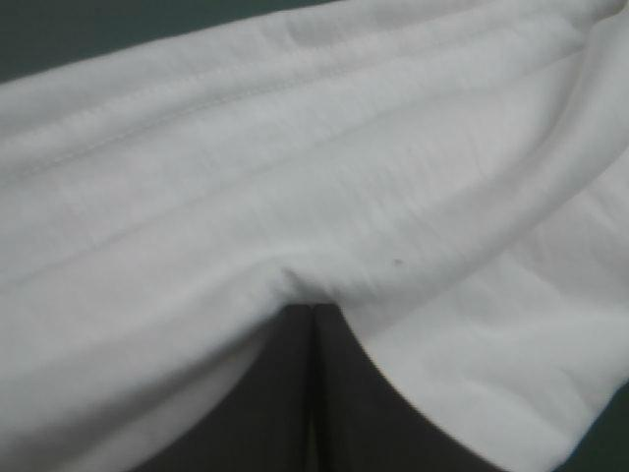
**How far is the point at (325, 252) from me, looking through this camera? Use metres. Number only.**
0.125

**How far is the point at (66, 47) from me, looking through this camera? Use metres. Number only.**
0.112

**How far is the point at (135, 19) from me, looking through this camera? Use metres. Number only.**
0.119

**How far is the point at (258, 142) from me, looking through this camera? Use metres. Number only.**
0.125

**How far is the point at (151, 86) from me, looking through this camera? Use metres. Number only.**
0.119

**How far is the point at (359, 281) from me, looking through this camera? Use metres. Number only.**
0.125

